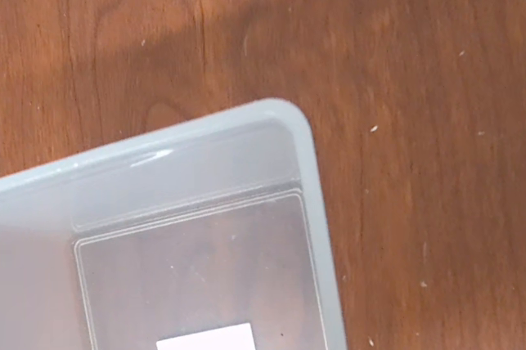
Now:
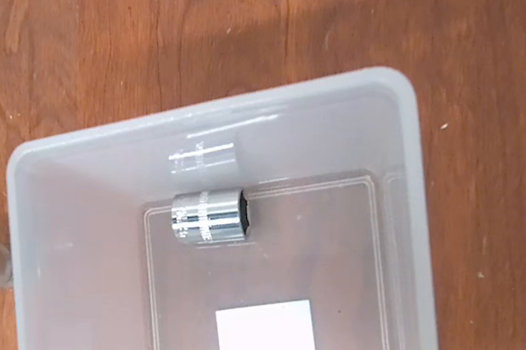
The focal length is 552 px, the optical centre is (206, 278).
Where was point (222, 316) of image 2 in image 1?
[162, 346]
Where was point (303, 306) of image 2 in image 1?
[244, 329]
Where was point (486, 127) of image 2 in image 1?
[418, 126]
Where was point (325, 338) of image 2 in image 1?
out of view
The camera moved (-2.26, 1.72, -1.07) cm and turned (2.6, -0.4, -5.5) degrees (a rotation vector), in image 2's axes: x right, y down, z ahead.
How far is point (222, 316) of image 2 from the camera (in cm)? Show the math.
Match in image 1: (162, 346)
Lens distortion: small
With the camera's turn undone = (162, 346) rotated by (-2.6, 0.4, 5.5) degrees = (158, 367)
Parallax in x = 158 - 222 = -64 px
Pixels from centre = 158 - 206 = -48 px
Depth = (focal length * move right - pixels from centre * move ahead) / parallax = (552 * (-2.26) - (-48) * (-1.07)) / (-64) = (-1247.52 - 51.36) / (-64) = -1298.88 / (-64) = 20.3 cm
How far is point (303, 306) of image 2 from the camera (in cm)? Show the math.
Match in image 1: (244, 329)
Lens distortion: small
With the camera's turn undone = (244, 329) rotated by (-2.6, 0.4, 5.5) degrees = (242, 358)
Parallax in x = 242 - 303 = -61 px
Pixels from centre = 242 - 206 = 36 px
Depth = (focal length * move right - pixels from centre * move ahead) / parallax = (552 * (-2.26) - 36 * (-1.07)) / (-61) = (-1247.52 - (-38.52)) / (-61) = -1209 / (-61) = 19.8 cm
